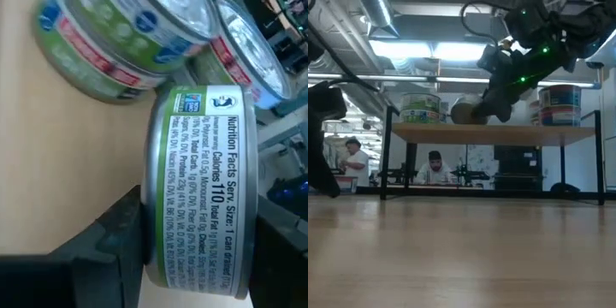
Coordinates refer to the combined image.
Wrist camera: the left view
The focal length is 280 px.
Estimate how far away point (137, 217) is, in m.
0.081
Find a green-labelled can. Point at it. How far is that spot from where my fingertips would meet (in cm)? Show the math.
Where the fingertips would meet: pixel (181, 202), depth ≈ 10.9 cm
Green-labelled can: pixel (201, 192), depth ≈ 7.9 cm
Ahead = object depth − fingertip depth = 7.9 − 10.9 = -3.0 cm
Right of the fingertips ≈ 0.3 cm
Down from the fingertips ≈ -0.8 cm
Distance = √(ahead² + right² + down²) = √((-3.0)² + 0.3² + (-0.8)²) = 3.1 cm
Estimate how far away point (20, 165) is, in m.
0.112
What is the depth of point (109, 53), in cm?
13.1
